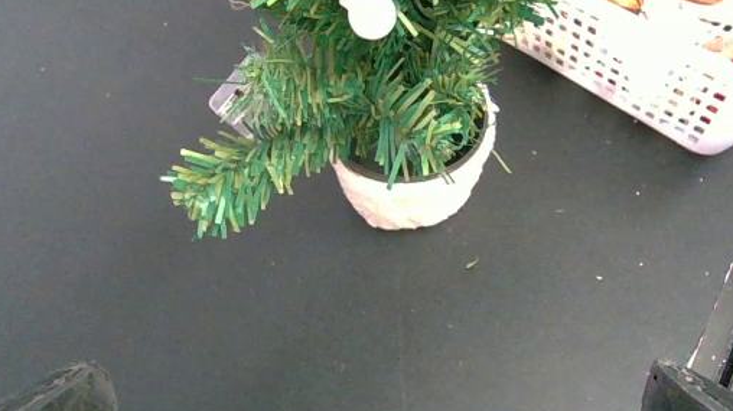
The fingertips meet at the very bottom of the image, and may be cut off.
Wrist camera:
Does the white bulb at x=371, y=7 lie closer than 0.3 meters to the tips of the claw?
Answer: Yes
